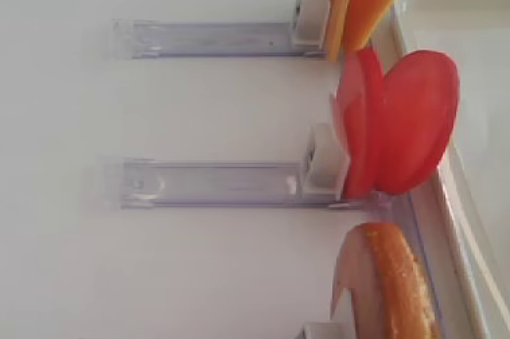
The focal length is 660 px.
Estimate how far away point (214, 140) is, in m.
0.426
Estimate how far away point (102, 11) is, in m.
0.507
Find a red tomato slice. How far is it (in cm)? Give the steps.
Location: (421, 86)
Edges: (412, 187), (424, 51)
Span in the image = sqrt((424 - 412)**2 + (187 - 51)**2) = 137 px
Real span ~ 7.4 cm
Distance from the camera = focal length * real span / span in the image = 660 * 7.4 / 137 = 35.6 cm
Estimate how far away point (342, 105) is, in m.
0.364
